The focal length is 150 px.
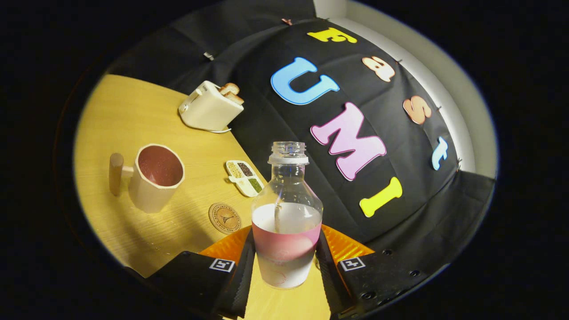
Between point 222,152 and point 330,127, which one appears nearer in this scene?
point 222,152

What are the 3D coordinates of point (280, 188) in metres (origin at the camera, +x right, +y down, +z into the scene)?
(-0.006, 0.018, 0.103)

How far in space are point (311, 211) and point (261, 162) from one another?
24.33 inches

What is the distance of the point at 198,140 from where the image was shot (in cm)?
43.0

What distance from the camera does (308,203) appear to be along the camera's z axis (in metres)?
0.102

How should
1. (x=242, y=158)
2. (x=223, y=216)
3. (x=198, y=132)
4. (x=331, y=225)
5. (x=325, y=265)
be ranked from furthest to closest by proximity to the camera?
(x=331, y=225) → (x=242, y=158) → (x=198, y=132) → (x=223, y=216) → (x=325, y=265)

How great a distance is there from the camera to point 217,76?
2.197 ft

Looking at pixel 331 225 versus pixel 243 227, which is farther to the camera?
pixel 331 225

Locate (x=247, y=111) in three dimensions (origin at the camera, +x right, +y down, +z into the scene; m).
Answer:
(-0.211, -0.317, 0.679)

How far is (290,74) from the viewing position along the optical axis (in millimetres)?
635

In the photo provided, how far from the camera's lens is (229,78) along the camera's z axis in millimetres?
670

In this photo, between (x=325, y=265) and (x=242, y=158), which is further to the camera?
(x=242, y=158)

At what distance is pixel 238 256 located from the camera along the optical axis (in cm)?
7.9

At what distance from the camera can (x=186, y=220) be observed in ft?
0.655

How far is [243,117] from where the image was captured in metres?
0.684

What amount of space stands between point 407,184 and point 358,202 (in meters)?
0.354

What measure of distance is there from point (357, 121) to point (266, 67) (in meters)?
0.610

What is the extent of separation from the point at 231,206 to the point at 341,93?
0.739m

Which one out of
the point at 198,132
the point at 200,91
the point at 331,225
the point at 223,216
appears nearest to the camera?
the point at 223,216

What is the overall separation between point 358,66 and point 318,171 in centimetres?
77.1

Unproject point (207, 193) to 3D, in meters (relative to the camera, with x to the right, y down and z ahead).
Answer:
(-0.194, 0.075, 0.302)

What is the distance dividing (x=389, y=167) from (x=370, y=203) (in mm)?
242

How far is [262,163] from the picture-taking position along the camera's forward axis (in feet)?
2.289
